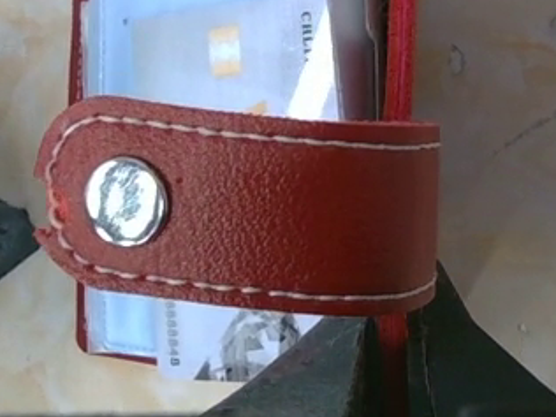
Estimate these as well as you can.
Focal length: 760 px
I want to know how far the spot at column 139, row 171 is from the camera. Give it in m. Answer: Roughly 0.087 m.
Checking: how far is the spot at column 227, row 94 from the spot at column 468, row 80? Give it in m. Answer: Roughly 0.053 m.
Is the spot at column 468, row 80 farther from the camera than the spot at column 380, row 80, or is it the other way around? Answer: The spot at column 468, row 80.
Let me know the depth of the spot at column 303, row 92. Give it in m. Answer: Roughly 0.158 m.
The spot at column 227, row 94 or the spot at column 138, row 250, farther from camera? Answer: The spot at column 227, row 94.
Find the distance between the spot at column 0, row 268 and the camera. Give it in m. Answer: Roughly 0.203 m.
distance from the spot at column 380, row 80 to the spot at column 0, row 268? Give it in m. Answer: Roughly 0.127 m.
